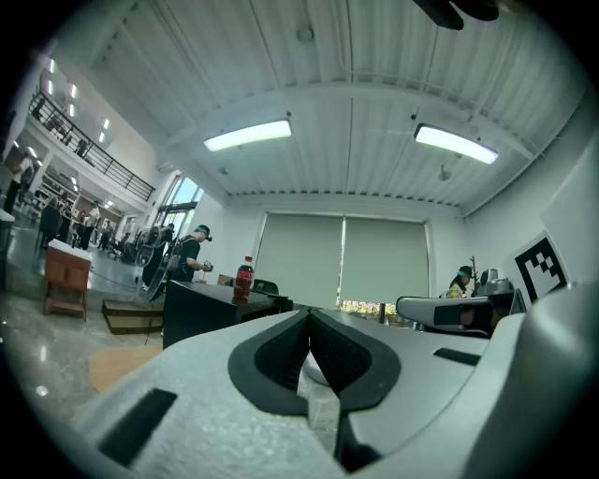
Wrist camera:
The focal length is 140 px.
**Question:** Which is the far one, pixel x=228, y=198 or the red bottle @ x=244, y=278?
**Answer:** Pixel x=228, y=198 is the more distant one.

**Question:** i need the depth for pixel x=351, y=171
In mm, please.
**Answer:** I'd say 2039 mm.

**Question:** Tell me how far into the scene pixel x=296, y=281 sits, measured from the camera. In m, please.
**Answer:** Roughly 2.546 m.

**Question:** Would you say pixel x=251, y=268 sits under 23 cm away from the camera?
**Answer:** no

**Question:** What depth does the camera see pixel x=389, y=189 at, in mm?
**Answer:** I'd say 2222 mm.

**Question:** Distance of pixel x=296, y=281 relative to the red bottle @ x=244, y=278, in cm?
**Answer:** Close to 214.8 cm.

